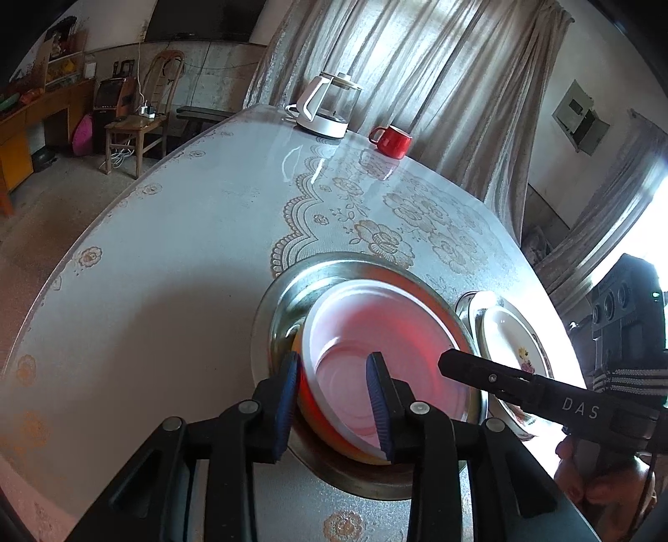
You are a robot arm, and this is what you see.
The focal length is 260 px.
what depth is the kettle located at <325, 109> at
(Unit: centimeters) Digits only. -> 53.0
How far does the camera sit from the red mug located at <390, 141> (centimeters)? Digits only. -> 64.5
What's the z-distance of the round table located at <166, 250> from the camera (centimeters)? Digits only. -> 19.6
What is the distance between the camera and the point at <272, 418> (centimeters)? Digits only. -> 7.3
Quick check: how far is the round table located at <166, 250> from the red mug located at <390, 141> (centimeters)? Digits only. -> 68.3
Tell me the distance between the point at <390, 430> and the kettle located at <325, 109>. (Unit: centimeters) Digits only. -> 68.4
